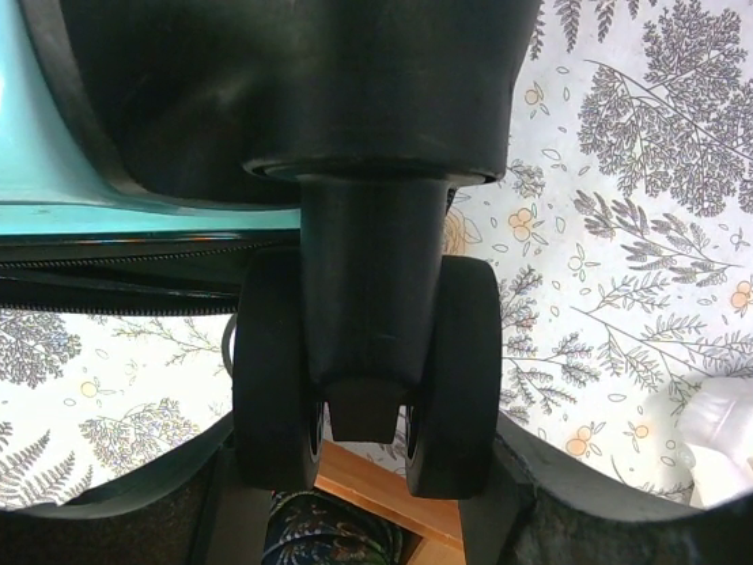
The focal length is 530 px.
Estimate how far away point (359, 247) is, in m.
0.086
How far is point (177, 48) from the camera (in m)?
0.071
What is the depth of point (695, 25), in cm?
28.3
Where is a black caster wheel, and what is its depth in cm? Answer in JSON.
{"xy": [451, 416], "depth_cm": 10.1}
